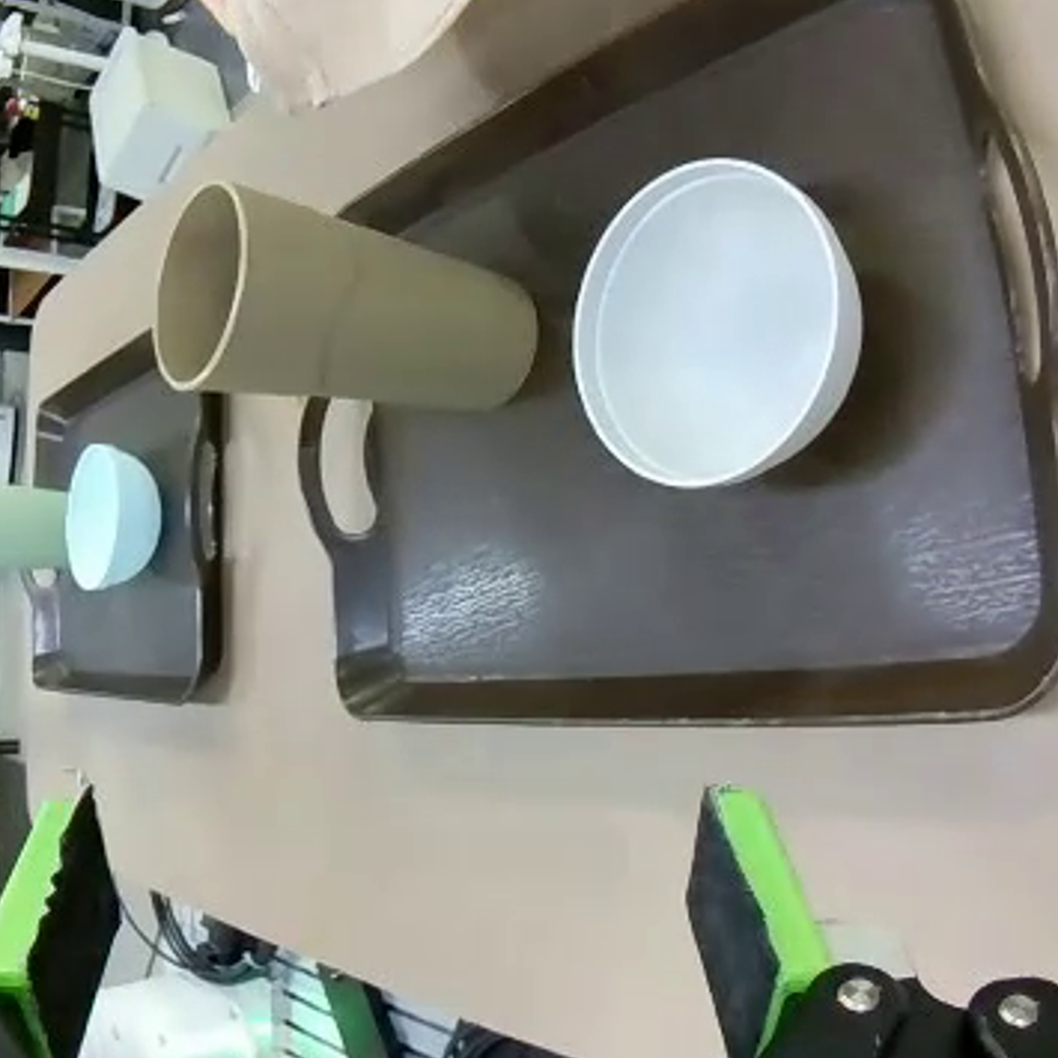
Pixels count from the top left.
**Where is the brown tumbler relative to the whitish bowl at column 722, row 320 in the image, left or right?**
left

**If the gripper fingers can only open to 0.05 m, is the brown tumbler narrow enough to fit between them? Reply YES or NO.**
NO

